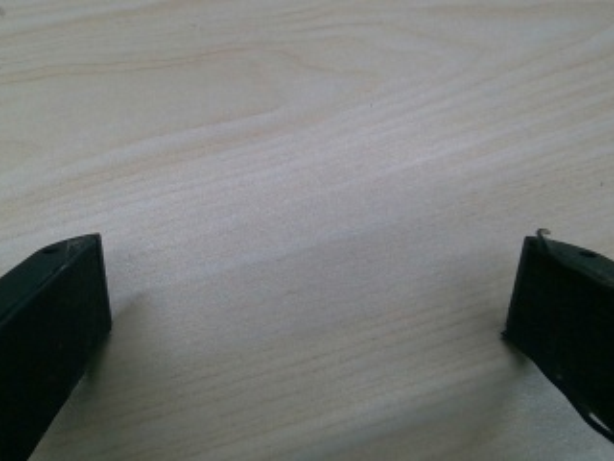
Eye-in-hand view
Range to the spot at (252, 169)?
The spot at (252, 169) sits about 118 mm away.
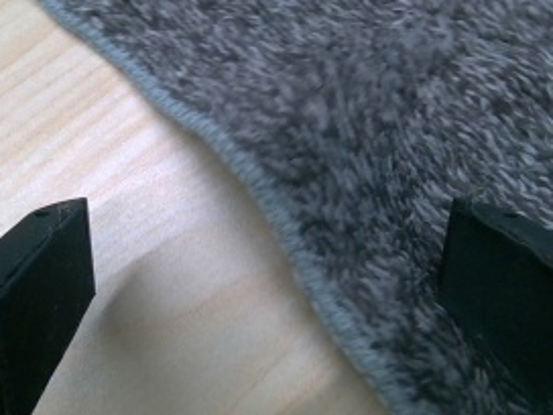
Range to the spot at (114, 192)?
The spot at (114, 192) sits about 116 mm away.
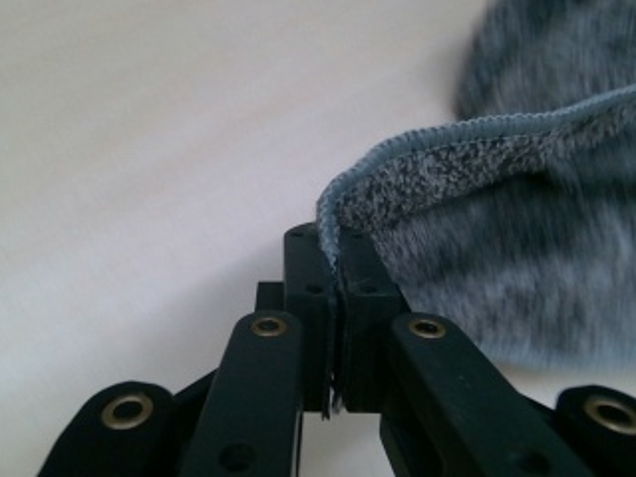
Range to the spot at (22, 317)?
The spot at (22, 317) sits about 129 mm away.
